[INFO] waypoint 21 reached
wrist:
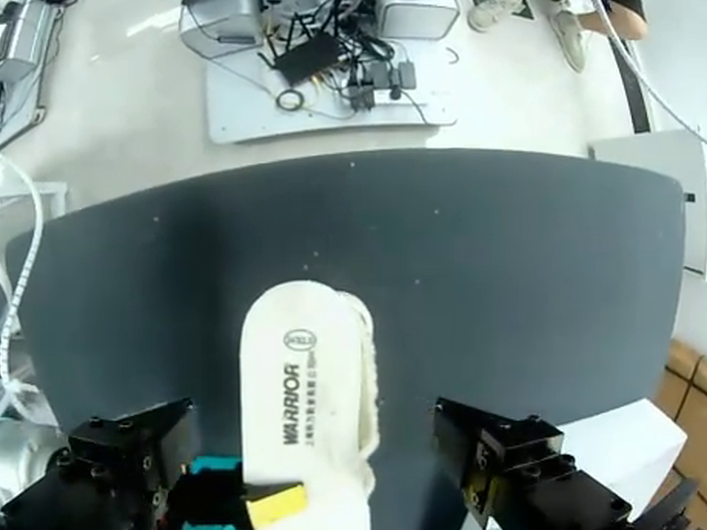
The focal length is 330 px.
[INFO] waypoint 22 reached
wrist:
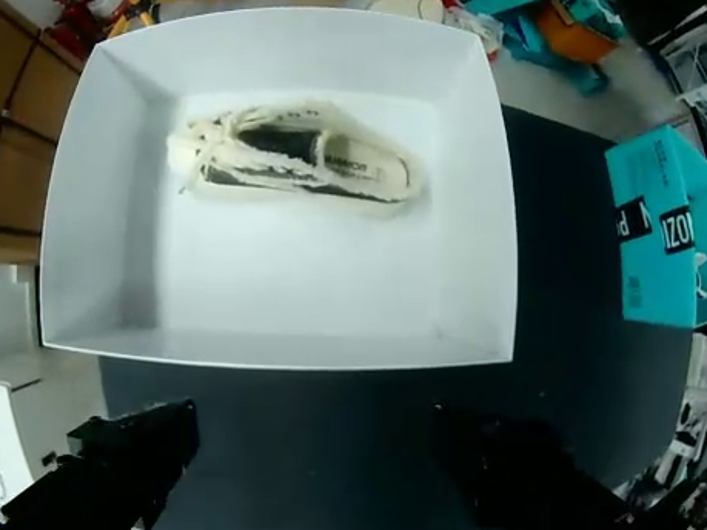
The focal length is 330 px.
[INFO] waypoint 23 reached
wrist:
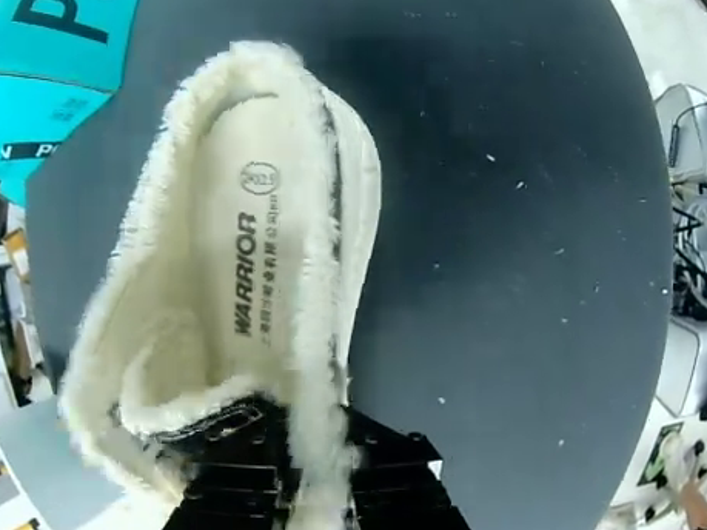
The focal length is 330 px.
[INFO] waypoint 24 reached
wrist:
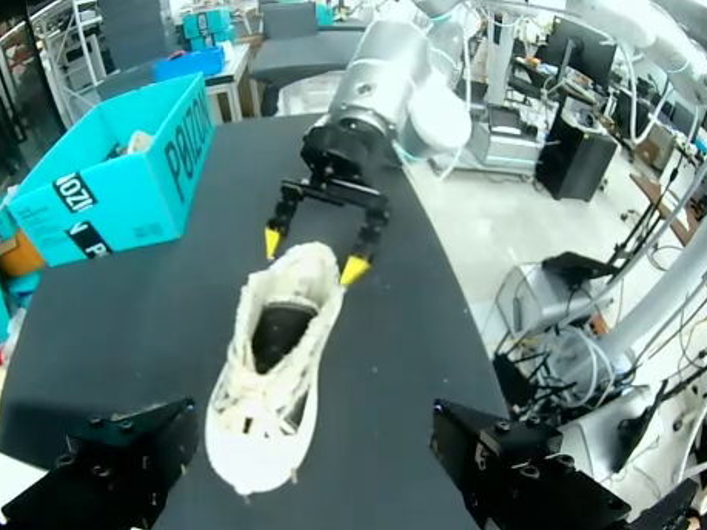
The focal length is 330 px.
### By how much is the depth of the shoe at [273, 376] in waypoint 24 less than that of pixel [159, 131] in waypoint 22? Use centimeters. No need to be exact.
9

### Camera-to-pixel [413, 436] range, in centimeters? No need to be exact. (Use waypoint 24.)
28

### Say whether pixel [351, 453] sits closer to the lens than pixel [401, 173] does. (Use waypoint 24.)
yes

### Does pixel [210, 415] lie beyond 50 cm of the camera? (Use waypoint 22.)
no

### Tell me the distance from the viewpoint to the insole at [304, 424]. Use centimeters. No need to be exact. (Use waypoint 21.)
17

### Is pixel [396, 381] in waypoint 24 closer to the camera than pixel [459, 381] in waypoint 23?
no

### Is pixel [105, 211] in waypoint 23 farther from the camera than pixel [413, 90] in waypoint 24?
no

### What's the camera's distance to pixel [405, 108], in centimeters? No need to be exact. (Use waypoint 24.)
38

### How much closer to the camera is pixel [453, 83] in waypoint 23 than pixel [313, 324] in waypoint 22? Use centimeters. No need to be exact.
20

